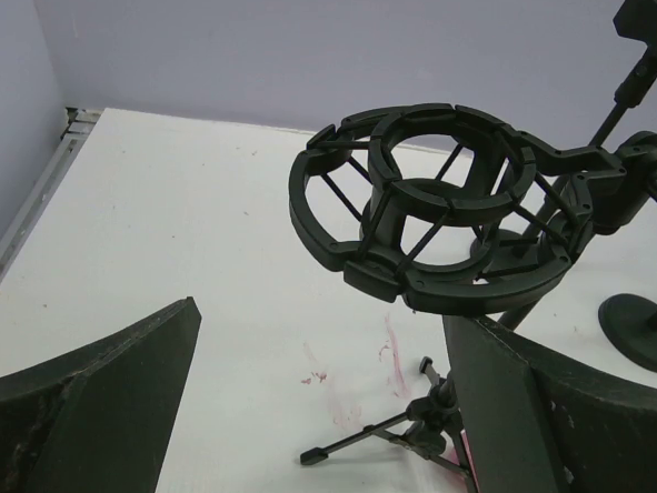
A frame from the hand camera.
The photo places pixel (90, 84) at a depth of 646 mm.
Comparing how far pixel (638, 148) and pixel (638, 99) are from the camera, the farther is pixel (638, 99).
Looking at pixel (486, 37) and pixel (19, 278), what sits nearer the lens is pixel (19, 278).
